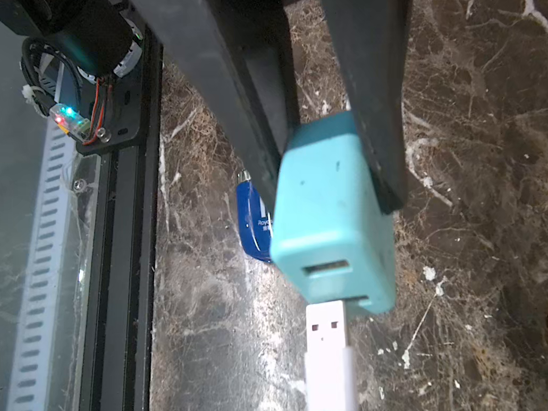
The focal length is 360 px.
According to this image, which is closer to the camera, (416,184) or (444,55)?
(416,184)

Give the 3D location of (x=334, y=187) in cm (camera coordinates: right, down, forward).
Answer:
(1.6, -0.4, 8.9)

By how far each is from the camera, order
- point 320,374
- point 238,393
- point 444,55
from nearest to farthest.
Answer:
1. point 320,374
2. point 238,393
3. point 444,55

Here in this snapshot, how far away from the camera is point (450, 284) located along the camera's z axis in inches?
8.72

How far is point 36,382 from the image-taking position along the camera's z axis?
1.041 ft

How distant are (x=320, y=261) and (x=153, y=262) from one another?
26.4 cm

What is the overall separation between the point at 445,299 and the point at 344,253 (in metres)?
0.17

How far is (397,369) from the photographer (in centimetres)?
21.6

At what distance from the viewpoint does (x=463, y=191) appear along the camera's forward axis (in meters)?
0.24

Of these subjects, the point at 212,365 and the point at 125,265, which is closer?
the point at 212,365

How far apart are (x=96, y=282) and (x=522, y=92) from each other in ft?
1.23

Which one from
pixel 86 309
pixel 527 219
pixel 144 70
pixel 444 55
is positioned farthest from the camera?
pixel 144 70

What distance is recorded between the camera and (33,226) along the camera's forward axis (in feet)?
1.25

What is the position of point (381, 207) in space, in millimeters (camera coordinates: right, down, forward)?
(32, 1, 100)

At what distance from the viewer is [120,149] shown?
1.239ft

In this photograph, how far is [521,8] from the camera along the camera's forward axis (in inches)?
10.71

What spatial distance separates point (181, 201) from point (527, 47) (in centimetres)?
30.5

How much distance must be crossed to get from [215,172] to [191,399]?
17.1 centimetres

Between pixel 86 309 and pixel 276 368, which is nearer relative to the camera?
pixel 276 368

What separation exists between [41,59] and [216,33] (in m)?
0.44

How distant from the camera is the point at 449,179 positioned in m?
0.25

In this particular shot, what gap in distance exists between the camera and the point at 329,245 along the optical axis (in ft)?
0.27

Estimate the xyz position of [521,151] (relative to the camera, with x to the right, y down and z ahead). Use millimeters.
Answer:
(178, -37, 234)
